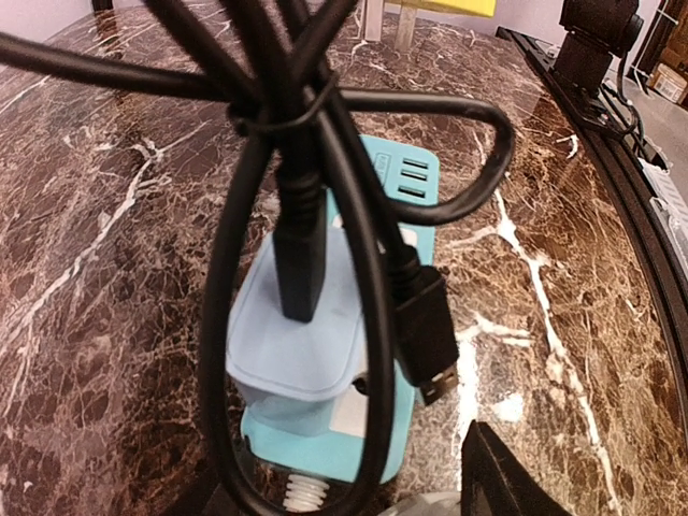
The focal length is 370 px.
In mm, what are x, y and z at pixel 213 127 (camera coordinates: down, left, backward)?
(-90, 83, -231)

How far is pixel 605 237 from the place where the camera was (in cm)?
20.5

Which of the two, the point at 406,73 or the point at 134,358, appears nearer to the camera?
the point at 134,358

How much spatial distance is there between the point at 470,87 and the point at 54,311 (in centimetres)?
36.5

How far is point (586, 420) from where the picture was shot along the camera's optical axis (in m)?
0.131

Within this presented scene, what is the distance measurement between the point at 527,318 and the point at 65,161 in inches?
11.85

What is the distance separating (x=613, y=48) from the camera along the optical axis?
0.275 m

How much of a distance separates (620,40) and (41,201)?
1.723ft

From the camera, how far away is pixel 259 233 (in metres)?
0.179

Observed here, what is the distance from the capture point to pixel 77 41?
1.163 feet

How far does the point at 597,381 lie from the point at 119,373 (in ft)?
0.717

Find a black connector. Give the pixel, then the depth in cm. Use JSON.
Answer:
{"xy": [302, 253], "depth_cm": 6.3}

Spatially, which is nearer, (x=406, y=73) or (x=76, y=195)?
(x=76, y=195)

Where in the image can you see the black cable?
(371, 102)

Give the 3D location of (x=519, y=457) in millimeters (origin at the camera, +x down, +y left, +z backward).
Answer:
(58, -54, -88)

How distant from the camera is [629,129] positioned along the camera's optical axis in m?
0.307

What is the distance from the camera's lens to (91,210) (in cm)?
17.9

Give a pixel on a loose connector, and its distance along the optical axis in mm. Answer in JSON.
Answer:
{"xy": [427, 337], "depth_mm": 79}

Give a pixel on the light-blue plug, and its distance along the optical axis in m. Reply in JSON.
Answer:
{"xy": [292, 348], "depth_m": 0.074}

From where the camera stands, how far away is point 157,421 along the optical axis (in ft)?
0.395

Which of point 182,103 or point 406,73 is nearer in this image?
point 182,103
